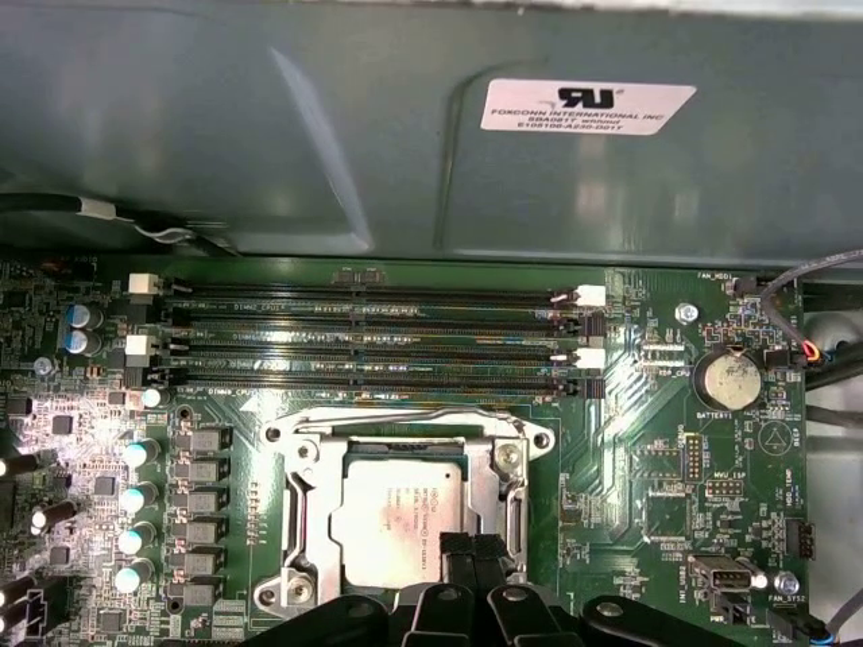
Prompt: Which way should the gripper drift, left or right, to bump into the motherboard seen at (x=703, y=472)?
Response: Right

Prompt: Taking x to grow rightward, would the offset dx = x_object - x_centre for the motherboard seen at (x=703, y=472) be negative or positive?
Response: Positive

